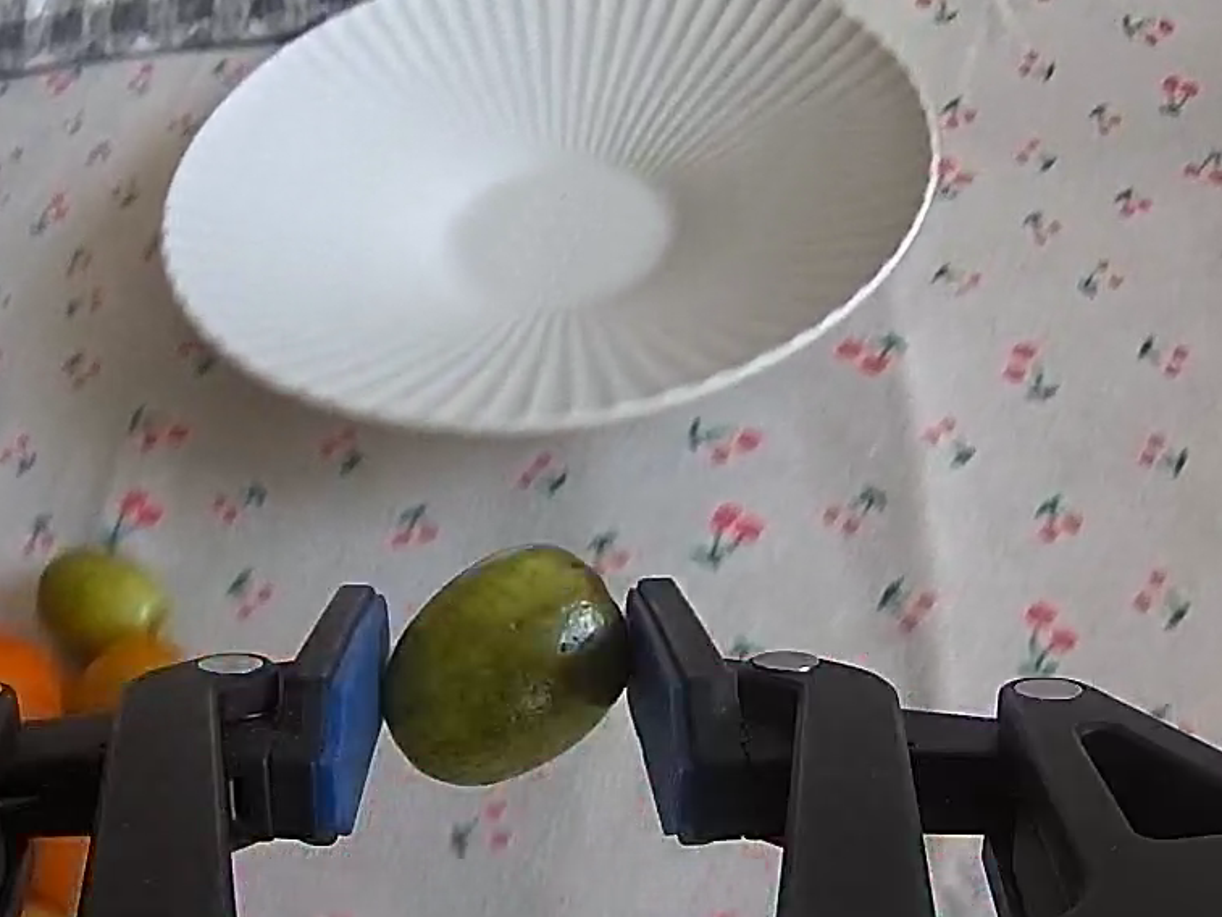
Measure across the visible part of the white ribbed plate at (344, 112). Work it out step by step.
True span ≈ 21.4 cm
Edges: (165, 273), (921, 114)
Apparent span = √((921 - 165)² + (273 - 114)²) = 773 px
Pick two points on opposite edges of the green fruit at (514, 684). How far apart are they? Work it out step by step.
True span ≈ 2.4 cm
Edges: (447, 583), (561, 754)
Apparent span = √((561 - 447)² + (754 - 583)²) = 206 px
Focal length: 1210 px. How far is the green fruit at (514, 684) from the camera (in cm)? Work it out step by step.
Distance from the camera = focal length · true span / apparent span = 1210 · 2.4 / 206 = 14.1 cm
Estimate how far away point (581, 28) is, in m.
0.400
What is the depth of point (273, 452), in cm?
32.4
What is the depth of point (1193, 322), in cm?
29.2
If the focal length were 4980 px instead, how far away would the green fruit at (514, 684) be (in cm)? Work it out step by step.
Distance from the camera = focal length · true span / apparent span = 4980 · 2.4 / 206 = 58.0 cm
